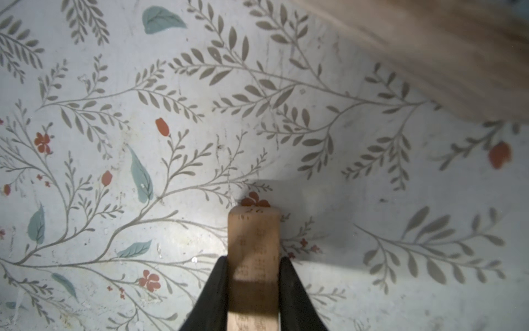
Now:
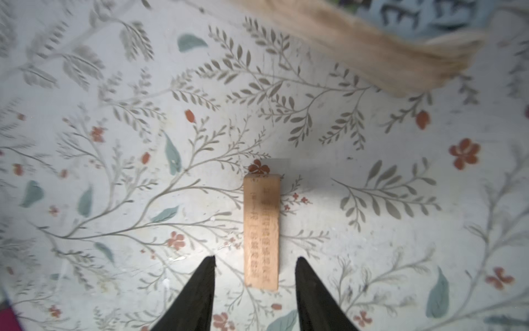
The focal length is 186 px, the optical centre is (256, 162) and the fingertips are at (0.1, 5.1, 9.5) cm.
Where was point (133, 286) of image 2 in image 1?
[101, 325]
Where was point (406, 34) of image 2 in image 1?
out of view
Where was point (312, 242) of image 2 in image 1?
[322, 299]
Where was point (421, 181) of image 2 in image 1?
[482, 239]
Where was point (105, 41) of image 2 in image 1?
[41, 13]
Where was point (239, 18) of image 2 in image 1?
out of view
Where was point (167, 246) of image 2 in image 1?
[139, 286]
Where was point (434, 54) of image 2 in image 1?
out of view
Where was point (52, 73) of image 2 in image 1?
out of view
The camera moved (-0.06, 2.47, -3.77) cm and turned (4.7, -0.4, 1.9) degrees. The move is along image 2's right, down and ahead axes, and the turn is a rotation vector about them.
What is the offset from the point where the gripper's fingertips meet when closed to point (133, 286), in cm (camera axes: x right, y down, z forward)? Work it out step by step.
Match in image 1: (101, 325)
Lens distortion: small
With the camera's turn undone = (101, 325) rotated by (-4.7, 0.4, -1.9) degrees = (97, 359)
Disparity in y = 359 - 286 = 73 px
Pixels from centre = 359 - 162 = 197 px
Depth = (focal length * move down - pixels from centre * move ahead) / disparity = (186 * 2.47 - 197 * (-3.77)) / 73 = (459.42 - (-742.69)) / 73 = 1202.11 / 73 = 16.5 cm
Right of the camera: about -10.9 cm
Down from the camera: about 10.3 cm
From the fingertips = (right, down, depth) - fingertips = (-10.9, 10.3, 16.5) - (0.1, 5.1, 9.5) = (-11.0, 5.2, 7.0) cm
Would the fingertips close on that exact spot? no
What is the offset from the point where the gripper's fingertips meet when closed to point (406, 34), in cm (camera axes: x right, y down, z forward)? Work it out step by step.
Match in image 1: out of view, so can't triangulate
Depth by eye: about 8.1 cm
Right of the camera: about 6.5 cm
Down from the camera: about -5.2 cm
From the fingertips = (right, down, depth) - fingertips = (6.5, -5.2, 8.1) - (0.1, 5.1, 9.5) = (6.4, -10.3, -1.4) cm
Would the fingertips close on that exact spot? no
